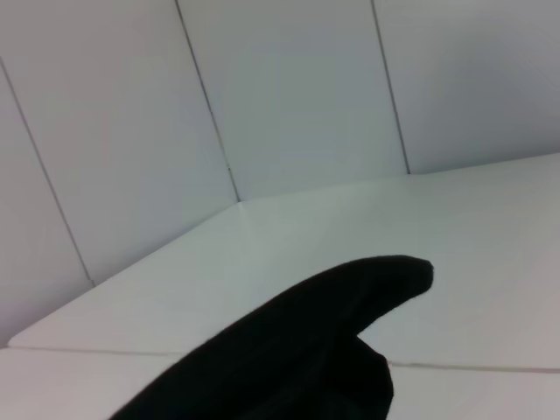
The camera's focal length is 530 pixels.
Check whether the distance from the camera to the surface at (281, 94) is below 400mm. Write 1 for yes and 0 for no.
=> 0
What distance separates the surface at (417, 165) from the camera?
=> approximately 943mm
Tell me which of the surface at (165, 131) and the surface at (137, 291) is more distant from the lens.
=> the surface at (165, 131)
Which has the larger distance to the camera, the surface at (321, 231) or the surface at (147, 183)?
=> the surface at (147, 183)
